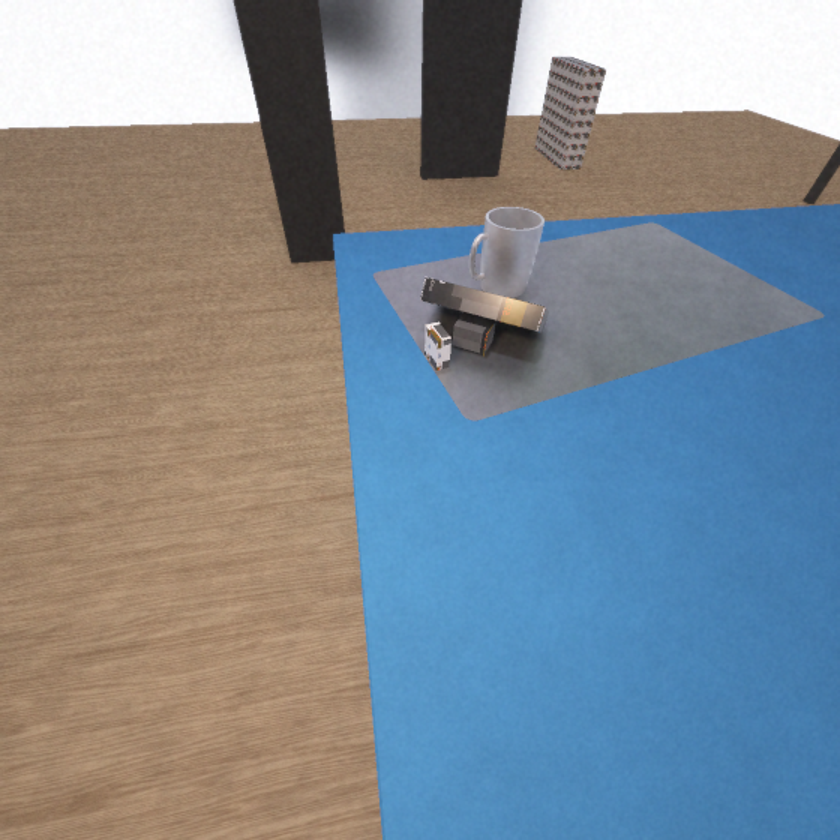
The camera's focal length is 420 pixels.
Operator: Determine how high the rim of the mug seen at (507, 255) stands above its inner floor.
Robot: Around 4.4 inches.
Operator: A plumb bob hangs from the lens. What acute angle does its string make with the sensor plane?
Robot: Around 47°.
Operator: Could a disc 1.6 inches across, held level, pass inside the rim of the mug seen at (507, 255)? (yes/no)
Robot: Yes.
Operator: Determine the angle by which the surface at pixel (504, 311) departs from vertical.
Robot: Around 34°.
